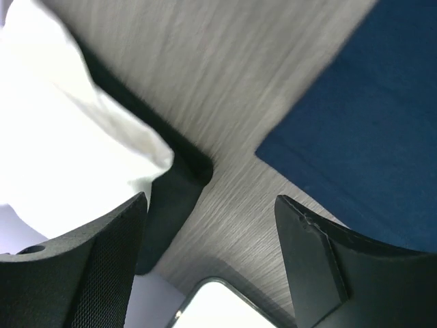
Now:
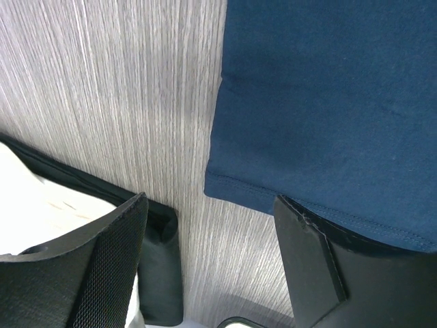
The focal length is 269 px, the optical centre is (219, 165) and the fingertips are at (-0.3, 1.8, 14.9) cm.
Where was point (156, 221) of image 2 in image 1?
[195, 165]
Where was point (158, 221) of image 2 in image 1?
[196, 166]
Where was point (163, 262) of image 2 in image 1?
[185, 204]
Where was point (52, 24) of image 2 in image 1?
out of view
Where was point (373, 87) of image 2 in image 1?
out of view
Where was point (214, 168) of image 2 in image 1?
[277, 135]
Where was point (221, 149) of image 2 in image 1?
[298, 121]
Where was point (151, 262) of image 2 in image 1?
[173, 201]
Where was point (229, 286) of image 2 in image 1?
[220, 249]
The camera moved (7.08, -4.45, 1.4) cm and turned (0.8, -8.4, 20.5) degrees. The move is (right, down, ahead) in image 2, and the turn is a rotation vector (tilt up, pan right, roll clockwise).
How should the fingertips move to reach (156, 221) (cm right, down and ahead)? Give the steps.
In image 1: (195, 165)
Lens distortion: small
With the camera's turn undone = (195, 165) rotated by (-0.8, 8.4, -20.5) degrees = (236, 170)
Parallax in x = 236 - 156 = 80 px
Pixels from centre = 236 - 219 = 17 px
Depth = (focal length · move right - pixels from centre · move ahead) / parallax = (269 · 7.08 - 17 · 1.4) / 80 = (1904.52 - 23.8) / 80 = 1880.72 / 80 = 23.5 cm
Right of the camera = (x - centre x) · depth / focal length = (156 - 219) · 23.5 / 269 = -5.5 cm
Down from the camera = (y - centre y) · depth / focal length = (221 - 165) · 23.5 / 269 = 4.9 cm
From the fingertips = (right, down, depth) - fingertips = (-5.5, 4.9, 23.5) - (-0.3, 1.8, 14.9) = (-5.2, 3.1, 8.6) cm
Would closing now pinch that exact spot? no
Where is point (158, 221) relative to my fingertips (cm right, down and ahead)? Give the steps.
In image 1: (196, 166)
Lens distortion: small
With the camera's turn undone = (196, 166) rotated by (-0.8, 8.4, -20.5) degrees = (237, 171)
Parallax in x = 237 - 158 = 79 px
Pixels from centre = 237 - 219 = 18 px
Depth = (focal length · move right - pixels from centre · move ahead) / parallax = (269 · 7.08 - 18 · 1.4) / 79 = (1904.52 - 25.2) / 79 = 1879.32 / 79 = 23.8 cm
Right of the camera = (x - centre x) · depth / focal length = (158 - 219) · 23.8 / 269 = -5.4 cm
Down from the camera = (y - centre y) · depth / focal length = (221 - 165) · 23.8 / 269 = 5.0 cm
From the fingertips = (right, down, depth) - fingertips = (-5.4, 5.0, 23.8) - (-0.3, 1.8, 14.9) = (-5.1, 3.2, 8.9) cm
Would closing now pinch that exact spot? no
